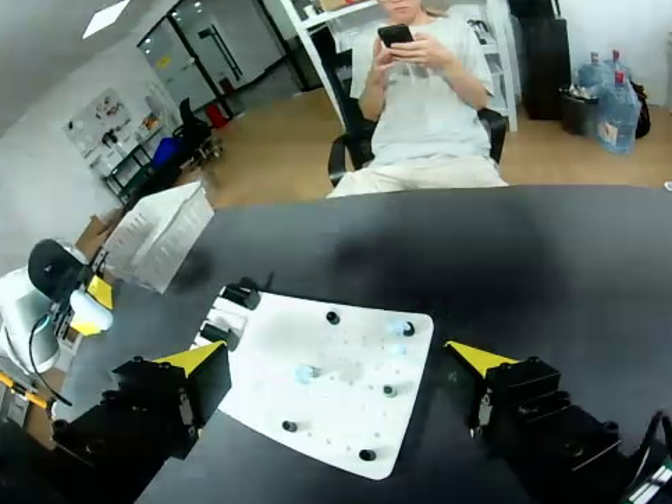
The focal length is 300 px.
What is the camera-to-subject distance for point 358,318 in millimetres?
296

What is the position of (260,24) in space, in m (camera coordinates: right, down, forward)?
(-1.052, -3.074, 3.023)

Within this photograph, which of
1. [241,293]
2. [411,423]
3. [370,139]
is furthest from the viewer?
[370,139]

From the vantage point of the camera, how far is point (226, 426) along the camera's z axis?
27.2 cm

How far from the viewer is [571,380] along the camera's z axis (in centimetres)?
17.0

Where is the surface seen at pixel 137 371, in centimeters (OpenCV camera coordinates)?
(-6.1, 3.7, 7.0)

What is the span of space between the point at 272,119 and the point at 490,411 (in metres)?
3.76

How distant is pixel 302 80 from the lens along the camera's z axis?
3.54m

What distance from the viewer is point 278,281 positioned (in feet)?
1.28

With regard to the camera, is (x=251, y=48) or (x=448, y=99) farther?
(x=251, y=48)

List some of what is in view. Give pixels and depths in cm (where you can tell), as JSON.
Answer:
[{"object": "board", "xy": [349, 415], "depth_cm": 23.3}, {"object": "basket", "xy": [156, 234]}]

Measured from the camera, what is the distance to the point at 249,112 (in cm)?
415.4

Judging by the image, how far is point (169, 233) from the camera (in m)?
0.50

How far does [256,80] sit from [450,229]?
4.54 metres

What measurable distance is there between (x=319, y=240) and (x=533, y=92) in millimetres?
1922

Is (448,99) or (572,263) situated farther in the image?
(448,99)

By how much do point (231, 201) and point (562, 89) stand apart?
2581mm

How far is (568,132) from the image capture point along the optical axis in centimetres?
131.7
